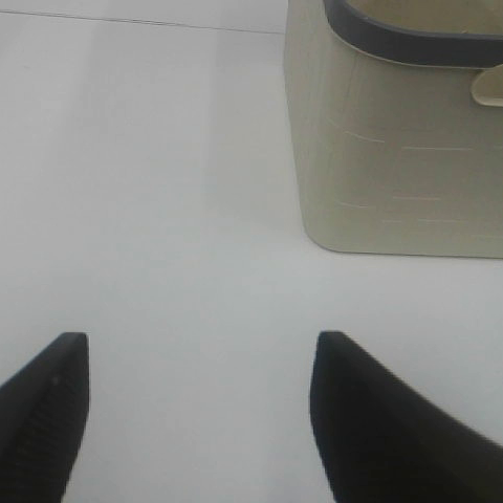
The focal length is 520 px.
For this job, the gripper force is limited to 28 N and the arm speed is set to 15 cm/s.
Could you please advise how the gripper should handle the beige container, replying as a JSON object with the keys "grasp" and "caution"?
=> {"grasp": "Hold it by the rim", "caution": "Lift it slowly and keep it level in case there is something inside"}
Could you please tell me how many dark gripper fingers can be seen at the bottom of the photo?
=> There are two dark gripper fingers in view.
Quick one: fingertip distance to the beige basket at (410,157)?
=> 29.7cm
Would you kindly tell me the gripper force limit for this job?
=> The gripper force limit is 28 N.
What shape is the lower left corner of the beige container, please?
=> Smoothly rounded
